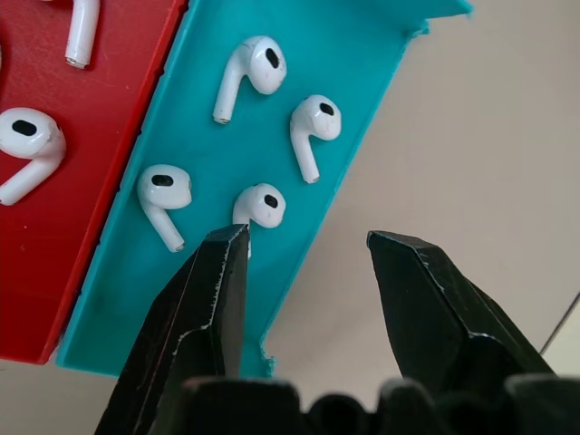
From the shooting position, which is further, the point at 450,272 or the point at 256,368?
the point at 256,368

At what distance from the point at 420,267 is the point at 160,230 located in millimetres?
85

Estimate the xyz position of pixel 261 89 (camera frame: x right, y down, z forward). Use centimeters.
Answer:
(-0.8, -4.2, 11.7)

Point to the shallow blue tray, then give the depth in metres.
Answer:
[344, 54], 0.128 metres

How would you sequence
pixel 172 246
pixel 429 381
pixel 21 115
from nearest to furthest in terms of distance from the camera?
pixel 429 381 → pixel 21 115 → pixel 172 246

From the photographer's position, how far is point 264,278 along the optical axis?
0.473 ft

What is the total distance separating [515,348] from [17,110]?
133mm

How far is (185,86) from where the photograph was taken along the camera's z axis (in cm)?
11.5

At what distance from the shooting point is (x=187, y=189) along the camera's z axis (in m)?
0.119

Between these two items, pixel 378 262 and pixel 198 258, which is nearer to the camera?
pixel 198 258

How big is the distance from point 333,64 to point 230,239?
3.11 inches

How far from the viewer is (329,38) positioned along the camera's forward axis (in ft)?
0.408

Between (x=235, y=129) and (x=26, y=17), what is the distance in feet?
0.215

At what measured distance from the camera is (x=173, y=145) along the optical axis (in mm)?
119

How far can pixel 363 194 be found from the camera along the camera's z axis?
147 mm

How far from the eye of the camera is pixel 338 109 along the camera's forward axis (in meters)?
0.133

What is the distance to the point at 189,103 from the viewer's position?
0.384ft

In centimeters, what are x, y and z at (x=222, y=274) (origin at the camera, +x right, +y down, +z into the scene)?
(-1.3, 1.1, 7.1)
